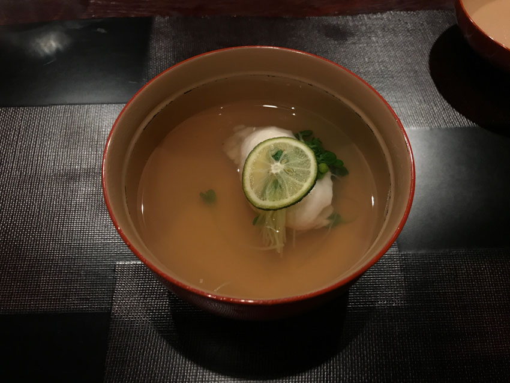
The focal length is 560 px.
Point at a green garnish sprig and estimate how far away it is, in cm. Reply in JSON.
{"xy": [322, 155], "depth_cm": 27.0}
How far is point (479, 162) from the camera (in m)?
0.309
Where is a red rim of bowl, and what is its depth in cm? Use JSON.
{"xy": [261, 300], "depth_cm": 20.1}
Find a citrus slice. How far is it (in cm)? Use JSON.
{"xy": [278, 173], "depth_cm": 24.9}
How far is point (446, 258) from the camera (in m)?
0.279
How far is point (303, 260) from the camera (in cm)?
25.4
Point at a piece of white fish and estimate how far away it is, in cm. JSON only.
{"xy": [311, 202], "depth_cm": 25.7}
